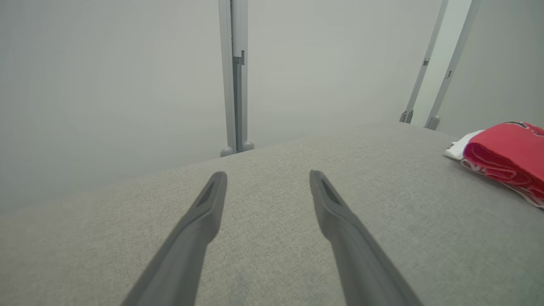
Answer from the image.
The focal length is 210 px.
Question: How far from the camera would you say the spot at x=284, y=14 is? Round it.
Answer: 22 inches.

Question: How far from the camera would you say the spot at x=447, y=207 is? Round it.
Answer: 9 inches.

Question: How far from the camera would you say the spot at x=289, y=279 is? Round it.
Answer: 6 inches.

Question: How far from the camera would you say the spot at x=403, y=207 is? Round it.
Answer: 9 inches.

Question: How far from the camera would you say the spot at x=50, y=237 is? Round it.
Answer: 7 inches.

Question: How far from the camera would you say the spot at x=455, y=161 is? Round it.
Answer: 13 inches.

